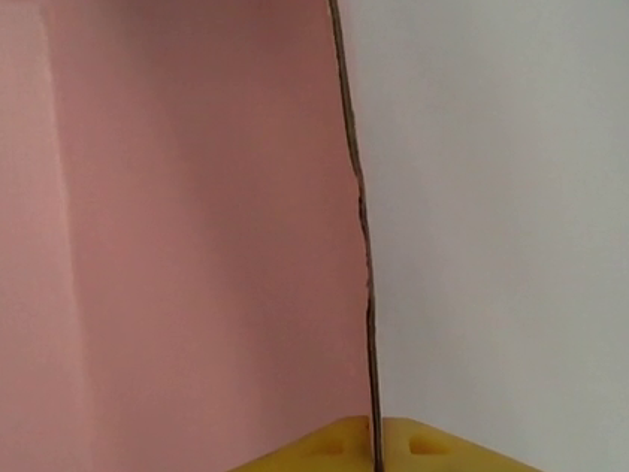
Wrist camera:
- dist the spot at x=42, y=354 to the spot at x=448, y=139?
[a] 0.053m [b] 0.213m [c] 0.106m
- [b]
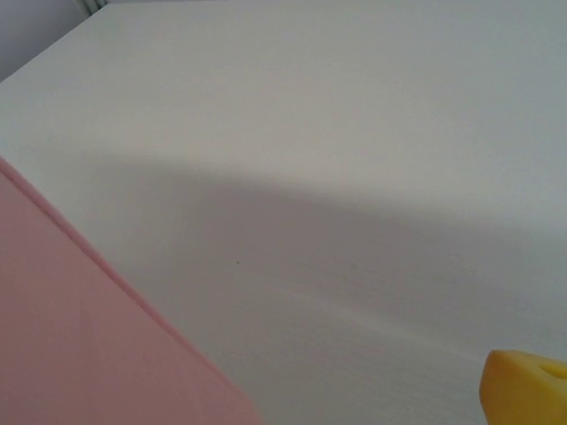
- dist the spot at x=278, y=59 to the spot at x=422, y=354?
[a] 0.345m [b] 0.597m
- [a]
